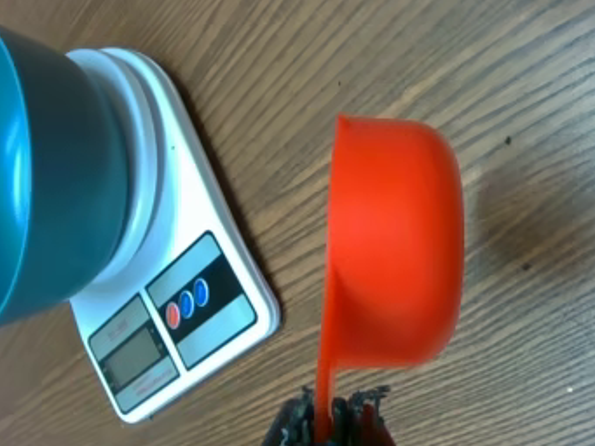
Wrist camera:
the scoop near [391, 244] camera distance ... 11.8 cm
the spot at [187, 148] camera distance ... 31.5 cm
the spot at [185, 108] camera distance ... 33.5 cm
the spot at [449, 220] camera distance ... 12.2 cm
